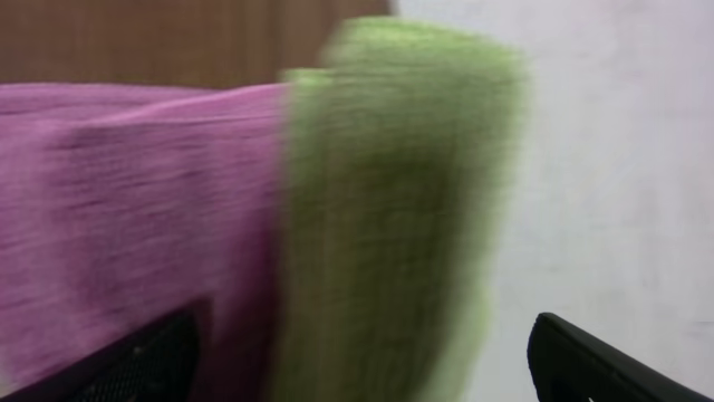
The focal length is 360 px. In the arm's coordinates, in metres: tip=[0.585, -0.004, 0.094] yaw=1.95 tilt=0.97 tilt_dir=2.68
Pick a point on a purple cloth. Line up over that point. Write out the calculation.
Purple cloth: pixel (140, 163)
Going straight down, the gripper lands at: (282, 313)
Error right in the image ≈ -0.043 m
Error up in the image ≈ 0.043 m
Image right, in the arm's axes = (cos(yaw), sin(yaw)) = (cos(1.95), sin(1.95)) = (-0.370, 0.929)
Image up, in the arm's axes = (-sin(yaw), cos(yaw)) = (-0.929, -0.370)
Move = error right * image right + error up * image up = -0.043 * (-0.370, 0.929) + 0.043 * (-0.929, -0.370) = (-0.024, -0.056) m
Goal = tip + move = (0.585, -0.004) + (-0.024, -0.056) = (0.561, -0.060) m
Length of the move = sqrt((-0.024)^2 + (-0.056)^2) = 0.061 m
Lined up before moving (within 0.02 m)? 0.061 >= 0.02, so no
